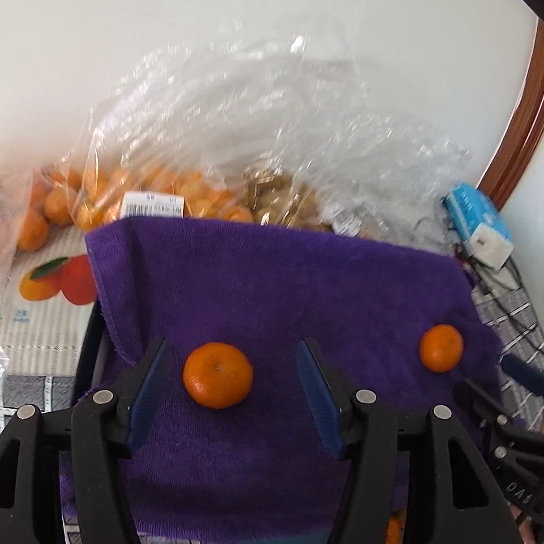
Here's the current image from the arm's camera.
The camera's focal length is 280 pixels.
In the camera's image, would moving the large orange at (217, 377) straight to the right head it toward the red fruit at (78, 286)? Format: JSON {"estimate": "no"}
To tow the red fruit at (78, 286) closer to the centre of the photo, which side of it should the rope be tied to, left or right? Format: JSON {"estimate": "right"}
